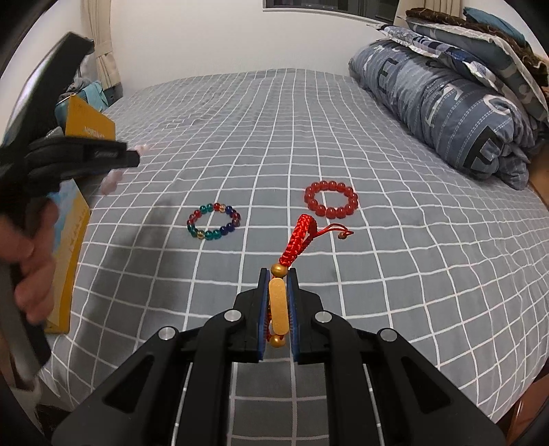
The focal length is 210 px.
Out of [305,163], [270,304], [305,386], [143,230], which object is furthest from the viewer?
[305,163]

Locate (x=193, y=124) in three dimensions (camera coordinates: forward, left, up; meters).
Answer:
(0.531, 0.253, 0.286)

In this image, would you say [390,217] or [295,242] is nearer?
[295,242]

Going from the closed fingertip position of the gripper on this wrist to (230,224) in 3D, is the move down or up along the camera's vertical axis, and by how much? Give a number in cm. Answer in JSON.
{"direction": "up", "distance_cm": 3.4}

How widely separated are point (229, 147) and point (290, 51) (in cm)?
85.8

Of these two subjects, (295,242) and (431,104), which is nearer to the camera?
(295,242)

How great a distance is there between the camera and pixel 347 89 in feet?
2.52

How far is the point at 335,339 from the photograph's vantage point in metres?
0.06

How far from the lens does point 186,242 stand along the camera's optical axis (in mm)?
229

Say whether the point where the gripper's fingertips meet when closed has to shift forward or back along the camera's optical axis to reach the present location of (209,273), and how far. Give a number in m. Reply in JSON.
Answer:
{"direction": "forward", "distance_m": 0.074}

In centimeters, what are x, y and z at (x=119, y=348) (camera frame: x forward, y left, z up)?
(13.2, 15.7, -12.2)

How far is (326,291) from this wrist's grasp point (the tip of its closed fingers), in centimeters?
8.3

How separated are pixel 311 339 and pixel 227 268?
0.521 feet

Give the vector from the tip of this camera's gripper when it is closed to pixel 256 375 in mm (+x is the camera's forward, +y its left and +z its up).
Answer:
(7, 20, -86)

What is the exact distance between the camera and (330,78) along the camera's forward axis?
84.0cm

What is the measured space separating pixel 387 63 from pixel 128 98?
4.324ft

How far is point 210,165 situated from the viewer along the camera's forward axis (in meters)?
0.35

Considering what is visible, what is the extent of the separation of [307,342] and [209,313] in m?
0.14

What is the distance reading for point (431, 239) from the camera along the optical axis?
0.23 m

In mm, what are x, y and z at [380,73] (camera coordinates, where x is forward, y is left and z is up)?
(577, -374, 559)

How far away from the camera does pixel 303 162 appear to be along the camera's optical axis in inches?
14.08

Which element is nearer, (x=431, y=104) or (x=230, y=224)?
(x=230, y=224)

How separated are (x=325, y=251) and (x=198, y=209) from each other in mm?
172

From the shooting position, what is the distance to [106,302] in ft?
0.54

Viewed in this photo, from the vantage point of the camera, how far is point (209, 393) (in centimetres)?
3.8

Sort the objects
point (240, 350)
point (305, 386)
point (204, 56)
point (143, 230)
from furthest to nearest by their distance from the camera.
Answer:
1. point (204, 56)
2. point (143, 230)
3. point (305, 386)
4. point (240, 350)

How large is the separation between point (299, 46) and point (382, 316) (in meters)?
1.18
